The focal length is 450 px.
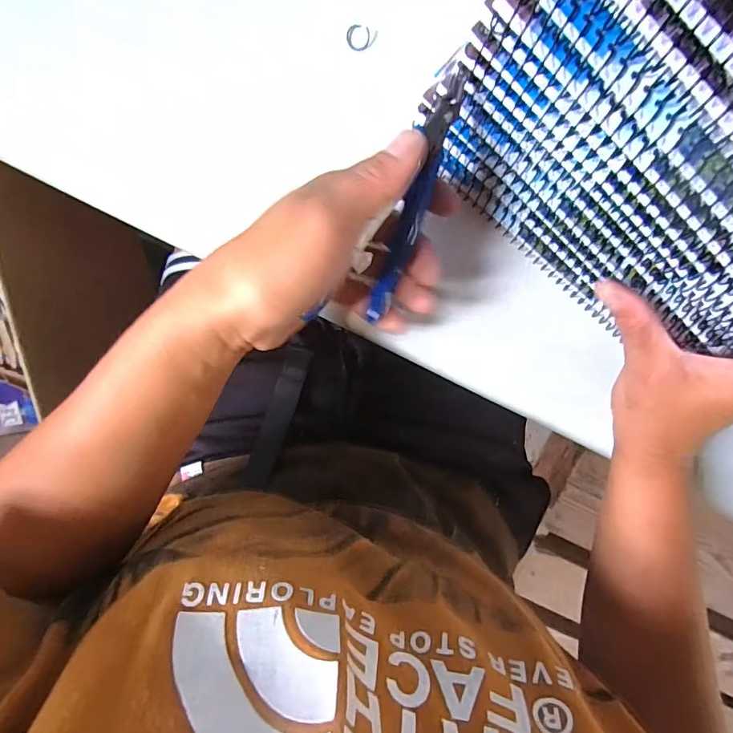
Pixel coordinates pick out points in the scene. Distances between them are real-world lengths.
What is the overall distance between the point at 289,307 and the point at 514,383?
179 mm

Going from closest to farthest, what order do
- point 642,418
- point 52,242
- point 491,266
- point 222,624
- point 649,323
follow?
point 222,624
point 649,323
point 642,418
point 491,266
point 52,242

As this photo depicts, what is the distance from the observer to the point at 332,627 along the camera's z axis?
0.184 m

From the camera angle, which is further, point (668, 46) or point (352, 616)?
point (352, 616)

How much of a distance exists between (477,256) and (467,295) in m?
0.024

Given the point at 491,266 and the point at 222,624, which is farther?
the point at 491,266

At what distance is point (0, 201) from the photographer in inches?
14.95

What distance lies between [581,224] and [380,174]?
4.45 inches

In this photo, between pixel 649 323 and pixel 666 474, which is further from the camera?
pixel 666 474

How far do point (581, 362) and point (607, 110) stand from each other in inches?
6.25

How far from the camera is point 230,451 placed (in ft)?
1.289

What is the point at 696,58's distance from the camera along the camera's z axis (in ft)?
0.437

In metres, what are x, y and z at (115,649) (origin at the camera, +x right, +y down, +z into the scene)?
(-0.092, 0.104, 0.166)

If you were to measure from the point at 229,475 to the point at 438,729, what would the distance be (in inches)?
10.16

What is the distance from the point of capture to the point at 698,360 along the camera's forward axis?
0.221 meters

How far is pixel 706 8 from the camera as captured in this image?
12.3 cm

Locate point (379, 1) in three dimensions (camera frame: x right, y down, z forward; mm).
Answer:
(7, -203, 252)

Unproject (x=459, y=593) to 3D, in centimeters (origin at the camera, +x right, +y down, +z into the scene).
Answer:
(4.9, 11.8, 23.5)

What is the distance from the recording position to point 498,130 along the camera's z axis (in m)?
0.219

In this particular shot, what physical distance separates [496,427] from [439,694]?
0.265m

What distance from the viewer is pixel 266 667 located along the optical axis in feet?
0.558

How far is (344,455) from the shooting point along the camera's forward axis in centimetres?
38.0

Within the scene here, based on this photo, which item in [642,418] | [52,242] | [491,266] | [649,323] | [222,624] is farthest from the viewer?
[52,242]
